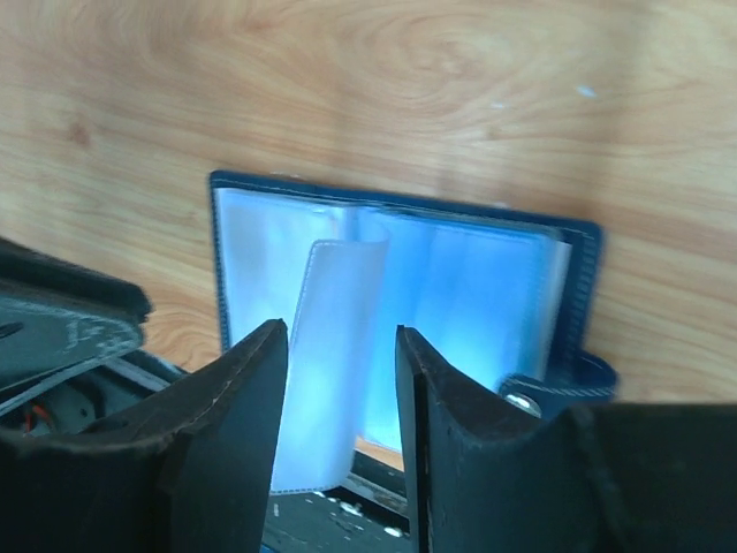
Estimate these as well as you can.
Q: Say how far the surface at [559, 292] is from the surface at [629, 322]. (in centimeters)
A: 2.3cm
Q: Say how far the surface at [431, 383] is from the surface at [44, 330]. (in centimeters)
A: 12.7cm
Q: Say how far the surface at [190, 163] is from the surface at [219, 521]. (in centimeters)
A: 17.4cm
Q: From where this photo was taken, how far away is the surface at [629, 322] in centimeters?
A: 15.4cm
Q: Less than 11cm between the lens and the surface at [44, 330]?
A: no
